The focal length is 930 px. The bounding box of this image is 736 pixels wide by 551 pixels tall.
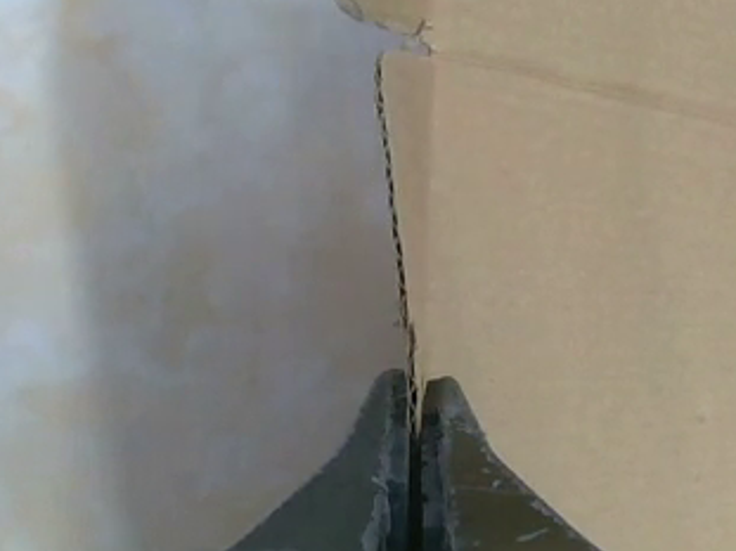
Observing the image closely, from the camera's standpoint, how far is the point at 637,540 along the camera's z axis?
0.224 m

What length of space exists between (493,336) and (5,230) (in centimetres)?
12.5

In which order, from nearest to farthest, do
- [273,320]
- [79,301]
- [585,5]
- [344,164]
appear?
[585,5]
[79,301]
[273,320]
[344,164]

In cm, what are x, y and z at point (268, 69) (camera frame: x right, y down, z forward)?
(-3.0, -6.2, 28.2)

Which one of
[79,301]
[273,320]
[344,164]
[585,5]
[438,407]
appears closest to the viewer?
[438,407]

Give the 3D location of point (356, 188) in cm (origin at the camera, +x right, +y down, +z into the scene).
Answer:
(-0.3, -2.7, 29.0)

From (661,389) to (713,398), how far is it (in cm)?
2.1

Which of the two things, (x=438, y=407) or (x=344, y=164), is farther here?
(x=344, y=164)

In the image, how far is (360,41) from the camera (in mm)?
302

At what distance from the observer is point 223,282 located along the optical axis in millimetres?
262

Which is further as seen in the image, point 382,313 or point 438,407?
point 382,313

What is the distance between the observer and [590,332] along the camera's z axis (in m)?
0.216

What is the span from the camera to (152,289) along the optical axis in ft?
0.824

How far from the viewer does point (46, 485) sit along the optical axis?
22.9 centimetres

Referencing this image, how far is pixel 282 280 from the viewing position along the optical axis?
0.889 feet

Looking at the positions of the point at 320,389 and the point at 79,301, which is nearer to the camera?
the point at 79,301

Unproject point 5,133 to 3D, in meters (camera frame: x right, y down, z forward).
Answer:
(-0.092, -0.036, 0.240)

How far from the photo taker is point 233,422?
25.5cm

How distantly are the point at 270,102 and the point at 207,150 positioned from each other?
0.088 feet

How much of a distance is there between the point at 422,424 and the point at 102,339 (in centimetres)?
14.3

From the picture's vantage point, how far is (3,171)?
238mm

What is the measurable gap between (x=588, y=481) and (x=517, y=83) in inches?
3.67
